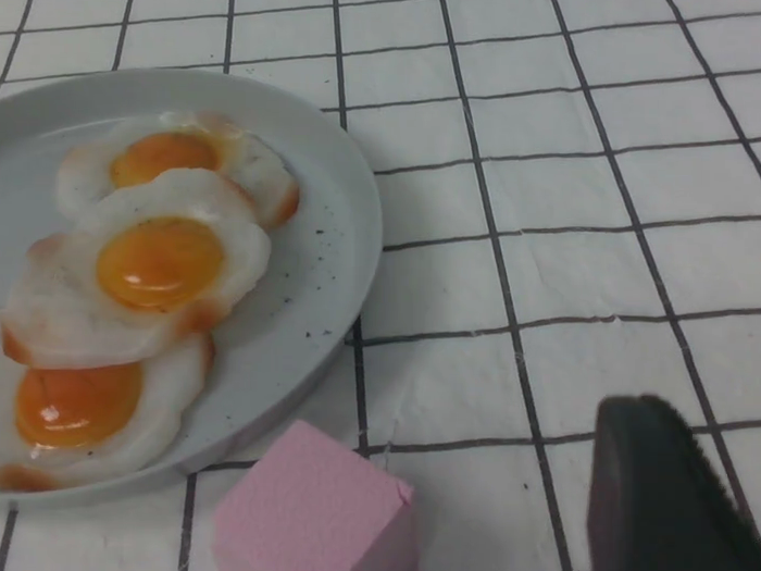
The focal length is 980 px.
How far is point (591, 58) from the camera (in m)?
0.400
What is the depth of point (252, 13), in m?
0.446
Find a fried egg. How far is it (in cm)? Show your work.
Pixel: (156, 144)
Edge pixels: (61, 163), (289, 173)
Span in the image = sqrt((289 - 61)**2 + (173 - 163)**2) = 228 px
True span ~ 8.4 cm
Depth = focal length * true span / span in the image = 980 * 8.4 / 228 = 36.1 cm
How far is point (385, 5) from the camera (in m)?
0.442
